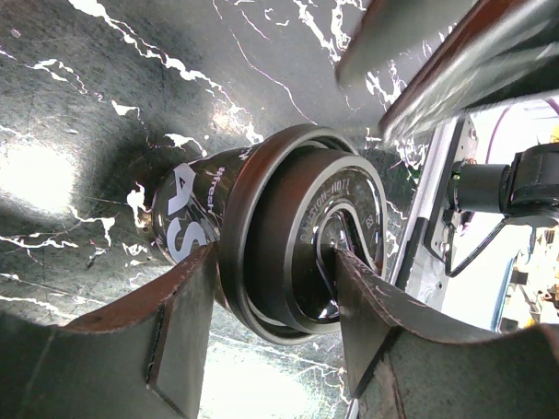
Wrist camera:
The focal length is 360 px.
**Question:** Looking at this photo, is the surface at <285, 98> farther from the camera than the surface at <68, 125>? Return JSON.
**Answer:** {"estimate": true}

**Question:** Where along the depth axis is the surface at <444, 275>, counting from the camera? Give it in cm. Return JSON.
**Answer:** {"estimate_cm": 49.2}

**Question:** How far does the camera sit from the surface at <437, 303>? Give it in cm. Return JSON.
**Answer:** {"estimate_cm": 48.7}

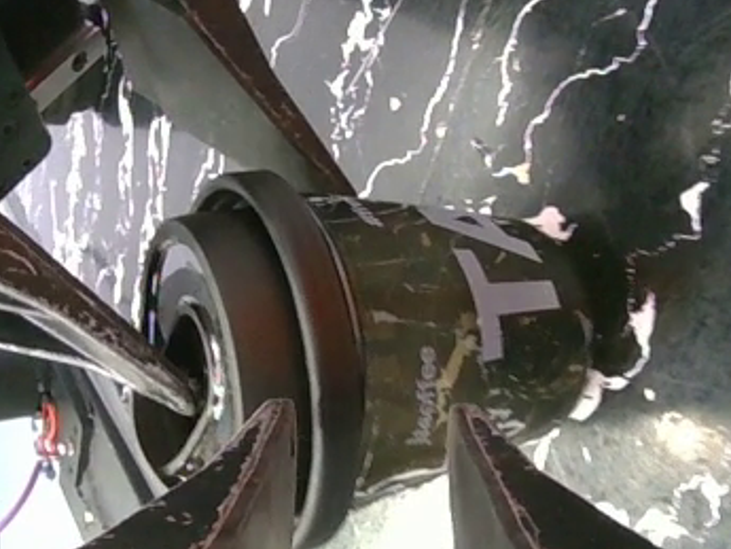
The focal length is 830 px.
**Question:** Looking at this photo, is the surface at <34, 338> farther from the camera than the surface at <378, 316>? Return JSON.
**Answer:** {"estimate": true}

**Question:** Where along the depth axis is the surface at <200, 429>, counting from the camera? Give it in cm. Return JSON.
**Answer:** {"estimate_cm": 18.7}

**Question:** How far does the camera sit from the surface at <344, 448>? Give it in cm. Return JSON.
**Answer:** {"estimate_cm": 16.1}

